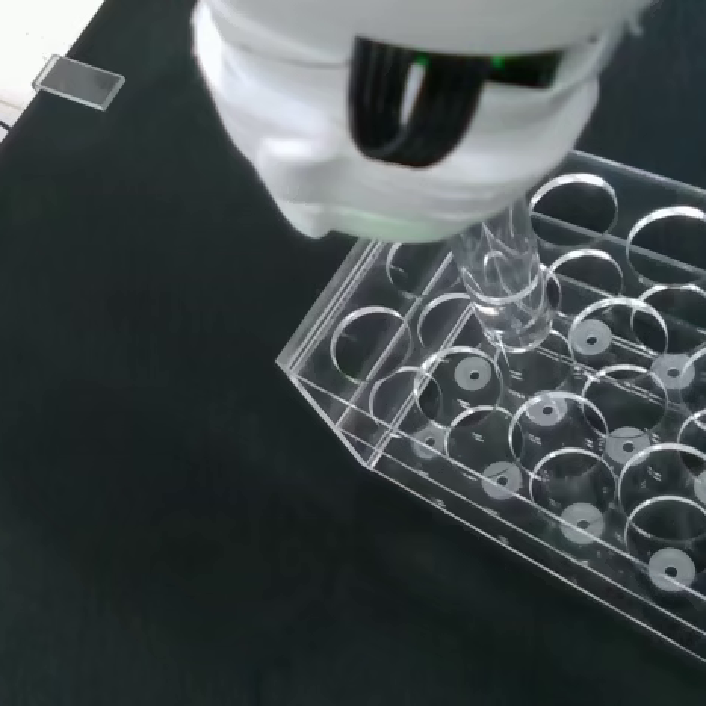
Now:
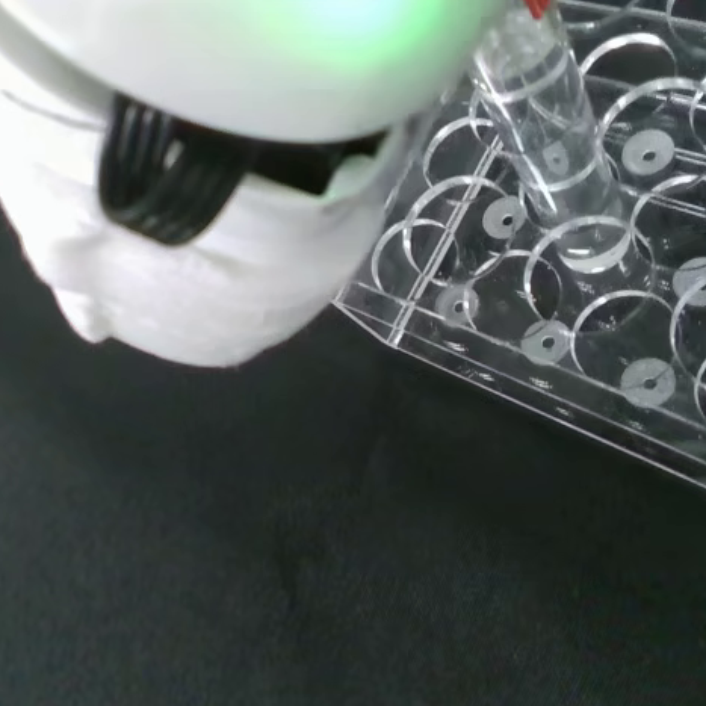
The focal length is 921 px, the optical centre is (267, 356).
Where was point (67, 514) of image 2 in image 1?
[48, 610]
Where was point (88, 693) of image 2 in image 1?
out of view
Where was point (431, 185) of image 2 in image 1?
[411, 342]
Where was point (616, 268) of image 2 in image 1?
[565, 428]
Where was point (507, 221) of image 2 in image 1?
[474, 376]
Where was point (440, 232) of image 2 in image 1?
[417, 382]
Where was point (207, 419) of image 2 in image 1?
[194, 529]
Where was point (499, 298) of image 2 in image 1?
[465, 442]
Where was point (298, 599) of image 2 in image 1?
[273, 700]
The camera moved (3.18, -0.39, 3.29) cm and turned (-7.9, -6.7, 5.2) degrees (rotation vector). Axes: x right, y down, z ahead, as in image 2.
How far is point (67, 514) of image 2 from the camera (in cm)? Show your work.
Same point in image 1: (48, 610)
Lens distortion: small
Corrected for the turn = (48, 610) rotated by (7.9, 6.7, -5.2) degrees = (181, 487)
Disparity in x = 181 - 67 = 114 px
Pixels from centre = 181 - 267 = -86 px
Depth = (focal length · move right - pixels from centre · move ahead) / disparity = (921 · 3.18 - (-86) · 3.29) / 114 = (2928.78 - (-282.94)) / 114 = 3211.72 / 114 = 28.2 cm
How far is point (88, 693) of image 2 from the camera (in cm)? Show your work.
Same point in image 1: out of view, so can't triangulate
Depth ≈ 25.7 cm
